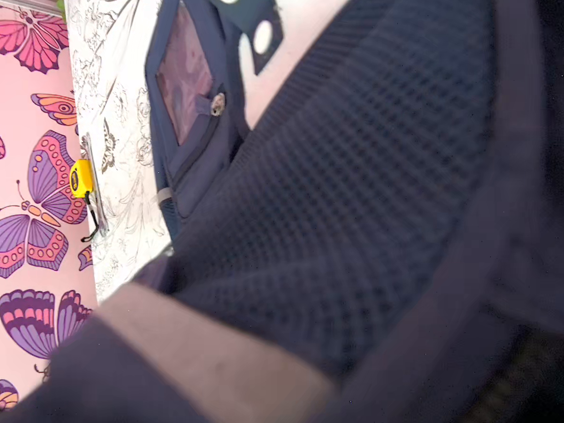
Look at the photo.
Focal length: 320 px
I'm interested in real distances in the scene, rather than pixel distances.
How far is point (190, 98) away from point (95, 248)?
About 478 millimeters.
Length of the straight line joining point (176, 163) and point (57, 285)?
About 542 millimeters.
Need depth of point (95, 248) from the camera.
About 577 millimeters.
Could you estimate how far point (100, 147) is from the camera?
About 514 millimeters.
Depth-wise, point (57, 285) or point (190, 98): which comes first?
Point (190, 98).
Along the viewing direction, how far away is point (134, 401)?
About 59 millimeters.
